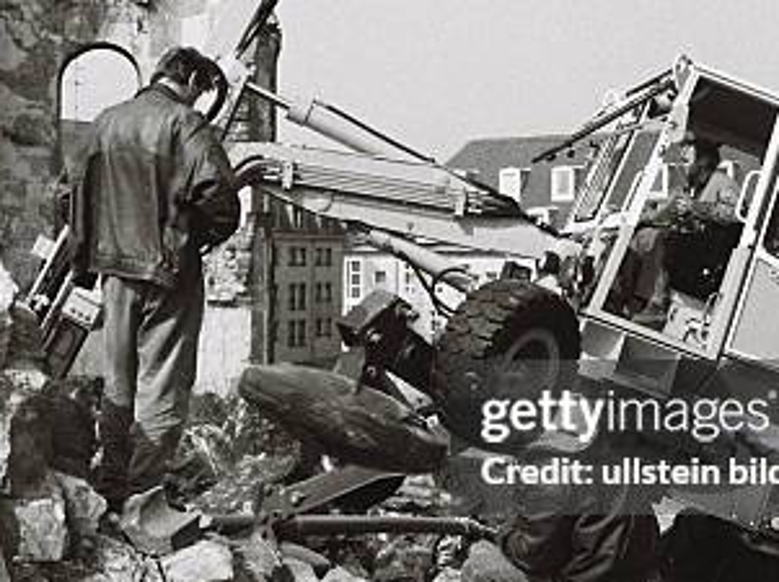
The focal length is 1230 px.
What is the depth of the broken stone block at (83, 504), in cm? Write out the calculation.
Edges: (64, 472), (83, 538)
Real size ≈ 24.0 cm
Size in pixels = √((83 - 64)² + (538 - 472)²) = 69 px
Distance = focal length · real size / size in pixels = 1230 · 24.0 / 69 = 427.8 cm
